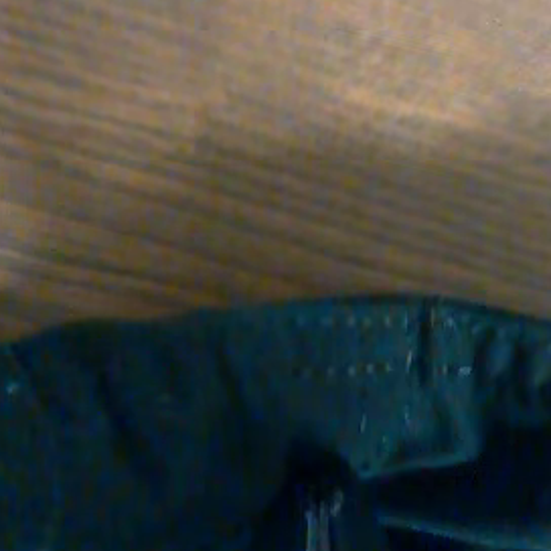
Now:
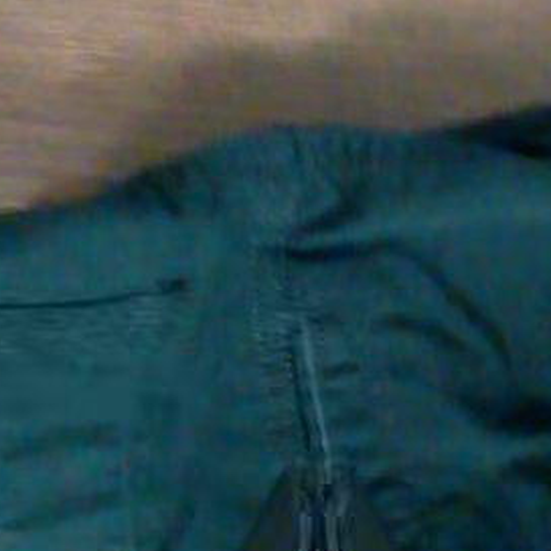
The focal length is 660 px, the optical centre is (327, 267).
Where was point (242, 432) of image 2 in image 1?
out of view
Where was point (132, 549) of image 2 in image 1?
out of view
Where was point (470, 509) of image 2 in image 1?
out of view
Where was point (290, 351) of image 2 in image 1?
out of view
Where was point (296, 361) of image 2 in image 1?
out of view
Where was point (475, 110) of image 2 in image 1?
out of view
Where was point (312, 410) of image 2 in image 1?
out of view
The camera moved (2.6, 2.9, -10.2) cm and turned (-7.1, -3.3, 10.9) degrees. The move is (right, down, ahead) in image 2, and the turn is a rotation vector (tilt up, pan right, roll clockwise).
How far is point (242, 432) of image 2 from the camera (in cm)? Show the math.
Same point in image 1: out of view, so can't triangulate
Depth by eye ≈ 22.1 cm
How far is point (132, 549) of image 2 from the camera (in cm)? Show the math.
Same point in image 1: out of view, so can't triangulate
Depth by eye ≈ 21.8 cm
